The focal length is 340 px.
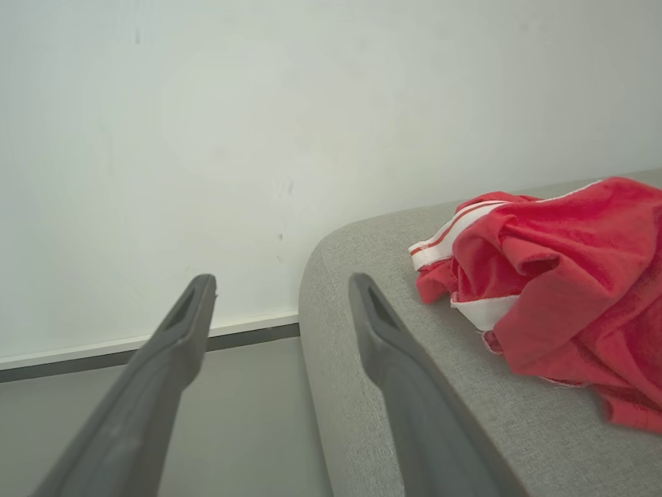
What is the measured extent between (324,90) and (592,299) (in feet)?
1.50

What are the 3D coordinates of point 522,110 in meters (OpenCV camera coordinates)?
(0.308, -0.223, 0.585)

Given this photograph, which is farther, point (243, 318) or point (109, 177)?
point (243, 318)

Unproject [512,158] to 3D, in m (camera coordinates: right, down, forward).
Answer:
(0.310, -0.154, 0.620)

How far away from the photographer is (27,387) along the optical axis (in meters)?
0.63

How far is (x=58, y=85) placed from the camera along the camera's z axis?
442mm

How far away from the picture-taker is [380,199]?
0.61 m

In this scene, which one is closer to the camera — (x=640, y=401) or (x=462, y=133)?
(x=640, y=401)

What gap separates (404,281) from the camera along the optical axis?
13.18 inches

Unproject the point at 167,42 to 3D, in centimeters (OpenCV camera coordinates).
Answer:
(-22.3, -28.3, 45.1)

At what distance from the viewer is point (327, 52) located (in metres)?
0.50

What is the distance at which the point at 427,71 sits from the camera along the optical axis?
0.53 meters

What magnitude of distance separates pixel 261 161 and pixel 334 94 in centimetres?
14.9

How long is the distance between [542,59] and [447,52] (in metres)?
0.16

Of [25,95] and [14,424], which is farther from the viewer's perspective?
[14,424]

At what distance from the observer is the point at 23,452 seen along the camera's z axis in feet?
1.68

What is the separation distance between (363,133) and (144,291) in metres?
0.49

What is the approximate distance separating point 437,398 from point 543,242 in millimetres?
158

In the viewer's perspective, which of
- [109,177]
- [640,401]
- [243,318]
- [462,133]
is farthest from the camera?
[243,318]

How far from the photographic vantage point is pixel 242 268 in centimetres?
62.5

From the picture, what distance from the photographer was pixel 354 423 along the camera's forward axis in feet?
0.86

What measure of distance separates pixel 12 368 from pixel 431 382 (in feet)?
3.07

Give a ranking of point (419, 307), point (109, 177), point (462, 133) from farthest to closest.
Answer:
point (462, 133) → point (109, 177) → point (419, 307)
